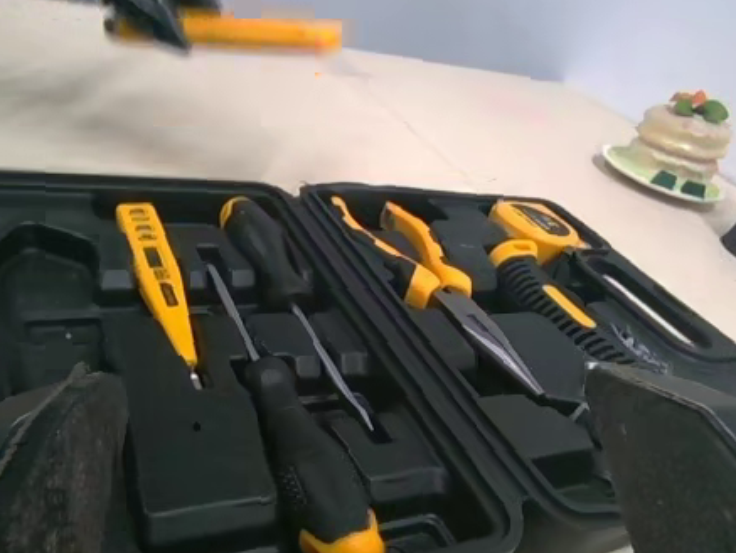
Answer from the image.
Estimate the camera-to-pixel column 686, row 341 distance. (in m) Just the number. 0.353
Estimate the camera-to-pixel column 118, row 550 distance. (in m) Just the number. 0.166
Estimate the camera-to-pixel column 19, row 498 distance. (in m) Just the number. 0.058
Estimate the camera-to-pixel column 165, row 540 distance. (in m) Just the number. 0.170
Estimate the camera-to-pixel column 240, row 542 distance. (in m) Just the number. 0.180
